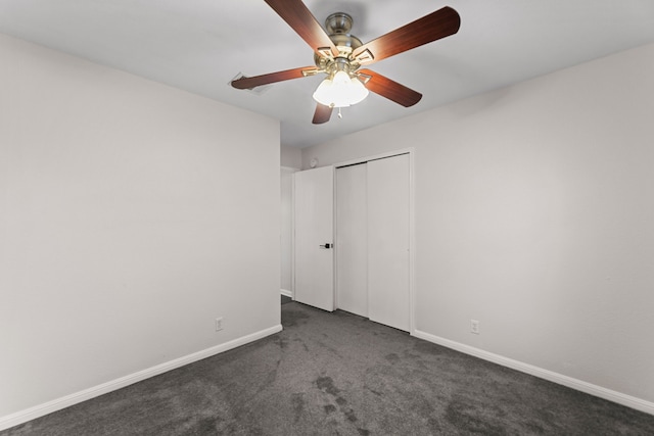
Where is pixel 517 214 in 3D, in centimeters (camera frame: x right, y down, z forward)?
(166, -3, 248)

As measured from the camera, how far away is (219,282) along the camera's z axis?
2.81m

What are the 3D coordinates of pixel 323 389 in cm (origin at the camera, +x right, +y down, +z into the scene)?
(-3, 131, 217)

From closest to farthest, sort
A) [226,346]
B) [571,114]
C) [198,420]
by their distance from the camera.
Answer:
[198,420]
[571,114]
[226,346]

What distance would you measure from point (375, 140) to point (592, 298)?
2.53 m

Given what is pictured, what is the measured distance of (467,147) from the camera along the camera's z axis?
2779mm

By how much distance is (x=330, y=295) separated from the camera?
3979mm

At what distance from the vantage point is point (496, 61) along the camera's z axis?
2.11 m

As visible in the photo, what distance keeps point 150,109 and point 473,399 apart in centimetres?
339

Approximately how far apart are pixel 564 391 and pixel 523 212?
1382mm

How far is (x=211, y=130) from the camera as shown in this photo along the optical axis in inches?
109

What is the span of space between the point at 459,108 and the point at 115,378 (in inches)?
149

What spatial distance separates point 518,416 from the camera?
188 centimetres

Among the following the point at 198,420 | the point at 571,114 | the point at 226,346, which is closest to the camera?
the point at 198,420

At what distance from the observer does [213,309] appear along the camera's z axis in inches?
109

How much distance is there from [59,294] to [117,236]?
1.67ft

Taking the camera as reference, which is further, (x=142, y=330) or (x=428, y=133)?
(x=428, y=133)

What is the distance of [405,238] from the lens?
10.8 feet

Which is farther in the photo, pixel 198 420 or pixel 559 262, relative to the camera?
pixel 559 262

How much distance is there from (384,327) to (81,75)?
12.1 ft

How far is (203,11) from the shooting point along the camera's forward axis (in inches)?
62.5

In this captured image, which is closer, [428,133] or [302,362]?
[302,362]

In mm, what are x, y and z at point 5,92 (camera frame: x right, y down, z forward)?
(-2049, -801, 1818)
